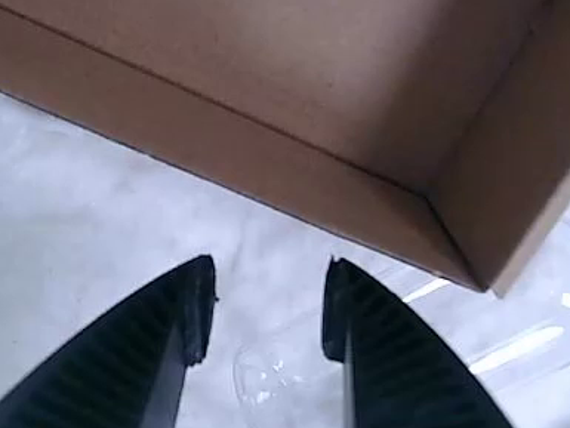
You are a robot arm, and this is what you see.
(1) Of the two, the uncapped bottle at pixel column 560, row 291 and pixel column 433, row 43, which is closest to the camera? Tell me briefly.
Solution: That's pixel column 433, row 43.
(2) Measure the straight-line distance from the cardboard box at pixel column 221, row 33 to pixel column 363, row 193. (Unit: cm) Tell me briefly.
Solution: ~6cm
(3) In this photo, does the cardboard box at pixel column 221, row 33 lie less than 30cm from the point the shot was taken from?
Solution: yes
(4) Need depth of pixel column 37, row 206 from the camera. (Unit: cm) Tell me briefly.
Solution: Roughly 19cm from the viewpoint.
